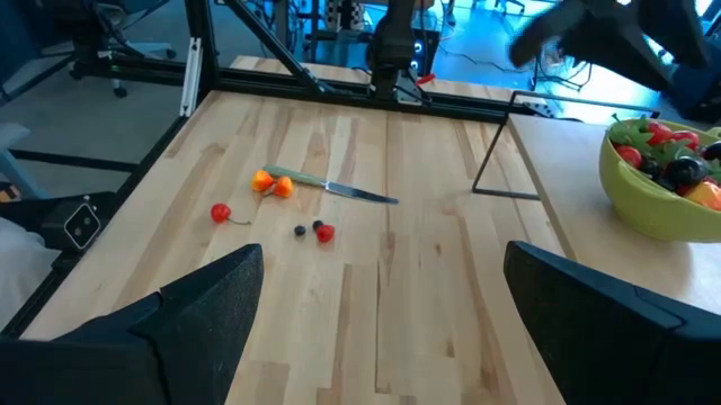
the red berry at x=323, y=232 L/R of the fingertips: Left
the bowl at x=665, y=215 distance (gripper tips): 30.9 cm
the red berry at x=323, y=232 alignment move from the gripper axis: 5.7 cm left, 15.4 cm down
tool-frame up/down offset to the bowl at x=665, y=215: 6.0 cm down
